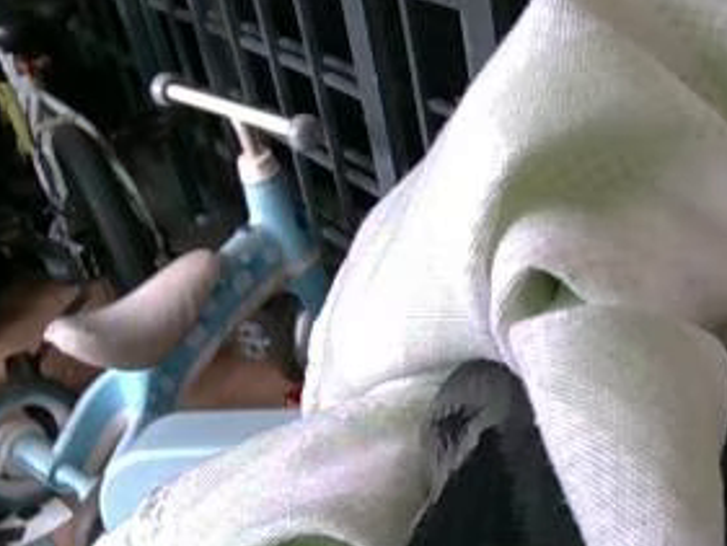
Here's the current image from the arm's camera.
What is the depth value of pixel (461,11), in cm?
105.2 cm
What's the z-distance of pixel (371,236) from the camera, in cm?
10.6 cm
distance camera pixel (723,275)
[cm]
7.4 cm
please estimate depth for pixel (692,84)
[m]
0.085 m
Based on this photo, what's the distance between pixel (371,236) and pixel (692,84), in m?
0.036 m
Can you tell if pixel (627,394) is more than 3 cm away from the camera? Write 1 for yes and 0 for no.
1
